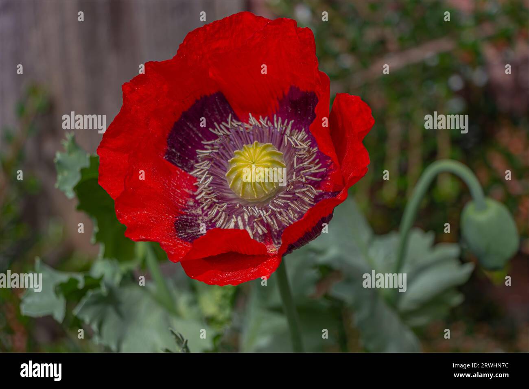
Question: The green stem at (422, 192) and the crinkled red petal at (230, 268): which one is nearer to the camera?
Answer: crinkled red petal

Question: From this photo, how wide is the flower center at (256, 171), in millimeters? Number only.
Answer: 20

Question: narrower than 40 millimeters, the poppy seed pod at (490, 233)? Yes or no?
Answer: yes

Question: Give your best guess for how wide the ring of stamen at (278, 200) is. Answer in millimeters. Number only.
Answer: 45

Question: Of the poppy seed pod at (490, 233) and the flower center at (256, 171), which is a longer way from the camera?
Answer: poppy seed pod

